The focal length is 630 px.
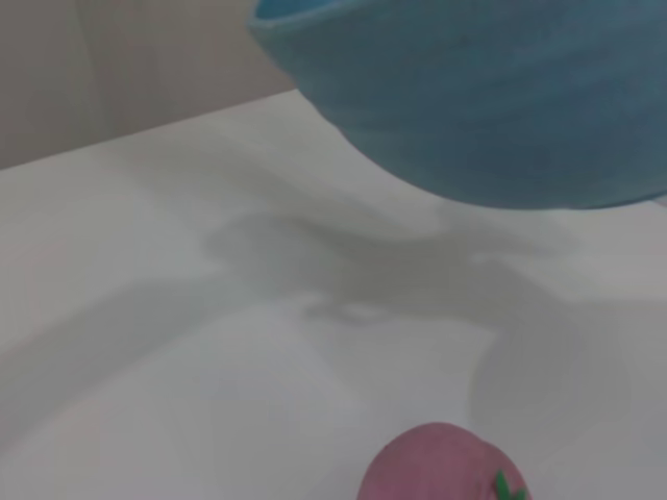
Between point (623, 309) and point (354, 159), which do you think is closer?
point (623, 309)

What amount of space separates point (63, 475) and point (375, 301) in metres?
0.177

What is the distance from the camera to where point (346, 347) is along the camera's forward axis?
0.328 m

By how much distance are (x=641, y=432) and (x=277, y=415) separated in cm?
16.1

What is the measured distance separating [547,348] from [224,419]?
164 millimetres

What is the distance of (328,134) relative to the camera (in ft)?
1.833

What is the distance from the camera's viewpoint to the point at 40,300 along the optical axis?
374mm

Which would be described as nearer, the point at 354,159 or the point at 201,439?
the point at 201,439

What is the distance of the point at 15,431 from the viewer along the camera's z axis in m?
0.290

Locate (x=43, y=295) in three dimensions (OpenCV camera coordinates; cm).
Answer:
(-17.6, 2.6, 37.8)

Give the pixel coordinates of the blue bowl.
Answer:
[479,94]

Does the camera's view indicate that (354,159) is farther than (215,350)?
Yes

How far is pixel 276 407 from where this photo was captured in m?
0.296

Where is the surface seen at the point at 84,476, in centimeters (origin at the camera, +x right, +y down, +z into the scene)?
(-10.8, 9.5, 26.8)

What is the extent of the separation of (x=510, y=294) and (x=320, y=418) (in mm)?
139

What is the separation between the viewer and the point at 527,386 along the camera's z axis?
30.1 centimetres

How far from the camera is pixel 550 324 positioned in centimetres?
33.9

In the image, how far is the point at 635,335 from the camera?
32.9 centimetres

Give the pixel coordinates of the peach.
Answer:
[443, 470]
